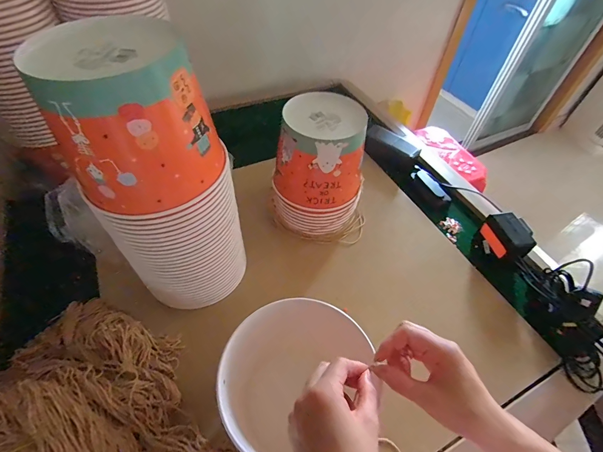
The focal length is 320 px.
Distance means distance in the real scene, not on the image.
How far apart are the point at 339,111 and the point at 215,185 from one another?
24.7 centimetres

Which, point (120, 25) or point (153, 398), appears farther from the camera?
point (153, 398)

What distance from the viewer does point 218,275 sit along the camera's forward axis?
0.45 meters

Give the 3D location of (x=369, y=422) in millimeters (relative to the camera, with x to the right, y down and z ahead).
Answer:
(55, 157, 252)

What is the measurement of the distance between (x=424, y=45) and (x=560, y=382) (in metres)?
1.22

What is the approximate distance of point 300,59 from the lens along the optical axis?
3.858 ft

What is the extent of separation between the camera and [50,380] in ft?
1.13

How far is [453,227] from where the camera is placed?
0.63 m

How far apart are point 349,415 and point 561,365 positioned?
410mm

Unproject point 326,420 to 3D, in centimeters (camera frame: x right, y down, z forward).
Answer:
(2.0, 15.1, 24.4)

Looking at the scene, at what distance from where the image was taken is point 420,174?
680 millimetres

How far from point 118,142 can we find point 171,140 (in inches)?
1.65

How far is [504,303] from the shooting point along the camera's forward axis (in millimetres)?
526

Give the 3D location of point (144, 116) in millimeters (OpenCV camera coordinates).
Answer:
(-128, -89, 257)

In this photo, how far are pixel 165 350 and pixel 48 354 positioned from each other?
0.14 meters

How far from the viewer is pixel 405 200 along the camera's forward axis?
66.4 centimetres

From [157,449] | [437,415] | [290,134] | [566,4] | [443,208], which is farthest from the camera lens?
[566,4]

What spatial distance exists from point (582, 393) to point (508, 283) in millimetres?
171

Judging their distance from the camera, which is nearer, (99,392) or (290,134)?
(99,392)

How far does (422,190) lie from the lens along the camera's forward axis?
2.205 ft

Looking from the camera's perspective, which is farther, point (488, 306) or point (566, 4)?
point (566, 4)

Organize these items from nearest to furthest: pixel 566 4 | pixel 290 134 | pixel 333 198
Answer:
pixel 290 134 → pixel 333 198 → pixel 566 4

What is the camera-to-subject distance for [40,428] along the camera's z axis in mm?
304
